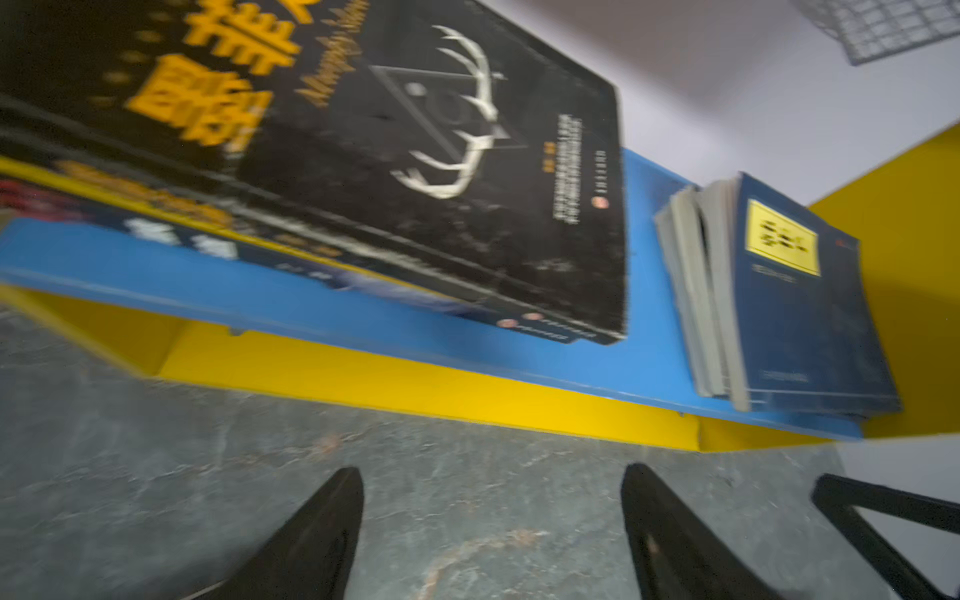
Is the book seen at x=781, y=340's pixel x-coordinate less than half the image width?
No.
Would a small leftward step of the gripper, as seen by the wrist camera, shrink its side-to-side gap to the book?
No.
